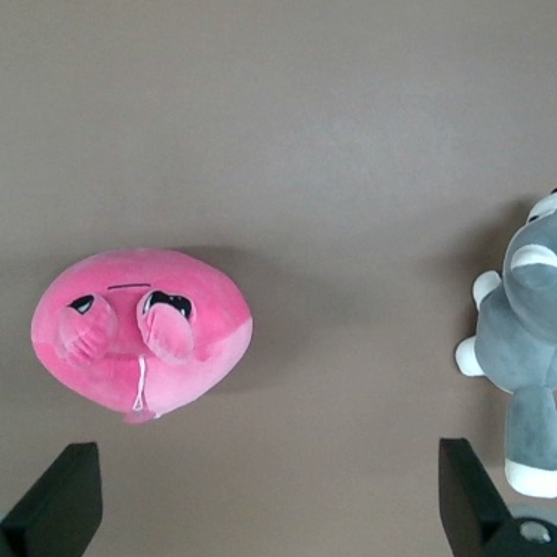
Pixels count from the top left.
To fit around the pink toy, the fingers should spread 16.4cm.
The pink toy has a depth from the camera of 44.3cm.
